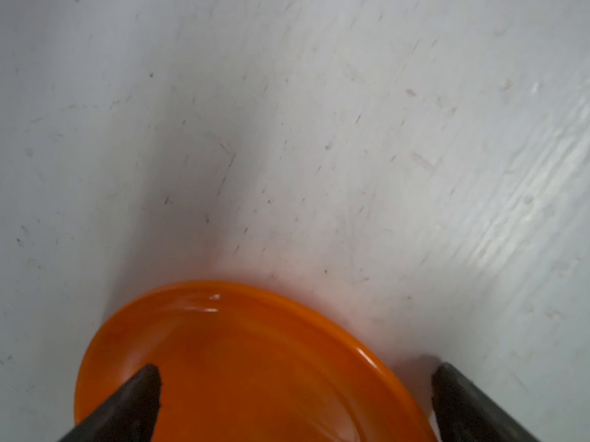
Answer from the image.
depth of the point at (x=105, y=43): 4.1in
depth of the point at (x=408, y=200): 3.4in
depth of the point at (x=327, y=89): 3.4in
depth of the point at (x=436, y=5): 3.0in
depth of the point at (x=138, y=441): 3.3in
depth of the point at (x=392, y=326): 3.8in
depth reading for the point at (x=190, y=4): 3.7in
